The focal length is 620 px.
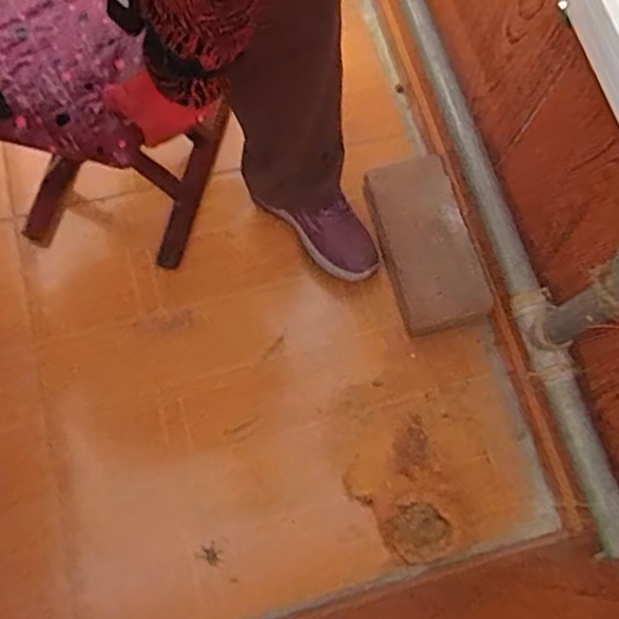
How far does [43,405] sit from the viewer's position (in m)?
0.802

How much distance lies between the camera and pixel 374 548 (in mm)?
767

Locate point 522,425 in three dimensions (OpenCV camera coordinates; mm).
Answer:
(284, 155, 824)

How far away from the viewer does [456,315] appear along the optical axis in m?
0.801

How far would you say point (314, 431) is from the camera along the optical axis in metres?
0.806

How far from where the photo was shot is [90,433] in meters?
0.796

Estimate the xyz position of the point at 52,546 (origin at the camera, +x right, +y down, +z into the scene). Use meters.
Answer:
(-0.314, 0.289, 0.757)

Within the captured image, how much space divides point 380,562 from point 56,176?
64.5 cm

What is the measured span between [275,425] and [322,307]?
6.86 inches

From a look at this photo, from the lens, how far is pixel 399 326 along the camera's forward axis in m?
0.844

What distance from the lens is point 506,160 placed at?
2.276 ft

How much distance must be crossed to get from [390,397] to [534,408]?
7.10 inches

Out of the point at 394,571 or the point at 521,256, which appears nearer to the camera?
the point at 521,256

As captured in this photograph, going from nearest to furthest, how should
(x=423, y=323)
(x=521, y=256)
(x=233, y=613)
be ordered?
(x=521, y=256)
(x=233, y=613)
(x=423, y=323)

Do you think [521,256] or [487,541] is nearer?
[521,256]

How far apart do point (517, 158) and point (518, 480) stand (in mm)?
407

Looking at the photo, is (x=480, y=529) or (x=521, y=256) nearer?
(x=521, y=256)

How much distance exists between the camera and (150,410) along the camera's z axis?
806 millimetres

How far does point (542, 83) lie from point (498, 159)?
0.432ft

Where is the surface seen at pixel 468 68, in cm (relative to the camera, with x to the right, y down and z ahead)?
(19.1, -29.0, 73.1)

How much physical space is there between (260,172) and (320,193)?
0.081 m

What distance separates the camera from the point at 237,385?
0.819 m

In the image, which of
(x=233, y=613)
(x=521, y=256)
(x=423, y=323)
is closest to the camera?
(x=521, y=256)
